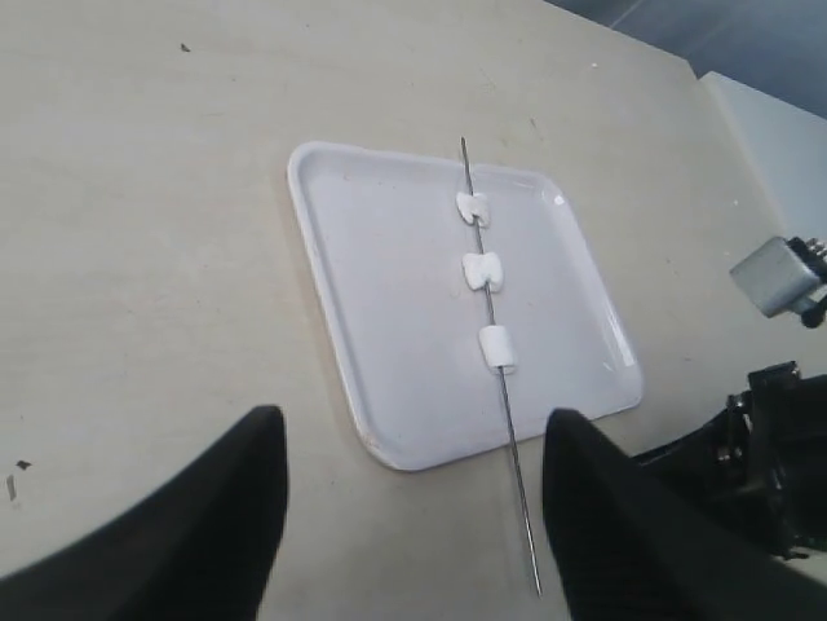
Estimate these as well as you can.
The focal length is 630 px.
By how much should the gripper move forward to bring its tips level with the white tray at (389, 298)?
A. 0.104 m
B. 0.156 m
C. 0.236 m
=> C
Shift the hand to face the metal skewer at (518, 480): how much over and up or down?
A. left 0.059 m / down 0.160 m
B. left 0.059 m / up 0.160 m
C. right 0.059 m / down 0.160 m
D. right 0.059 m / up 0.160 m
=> C
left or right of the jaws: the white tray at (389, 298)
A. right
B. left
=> B
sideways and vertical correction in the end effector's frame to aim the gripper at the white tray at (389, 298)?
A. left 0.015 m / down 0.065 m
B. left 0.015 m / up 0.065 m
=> A
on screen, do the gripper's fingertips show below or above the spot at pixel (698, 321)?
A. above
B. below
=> B
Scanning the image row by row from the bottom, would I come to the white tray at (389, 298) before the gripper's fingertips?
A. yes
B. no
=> B
